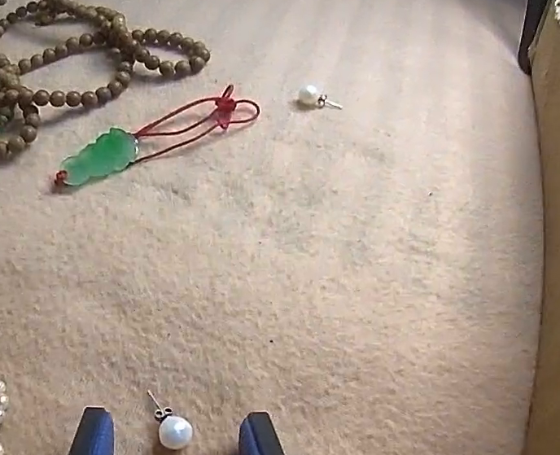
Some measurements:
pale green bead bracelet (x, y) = not in view
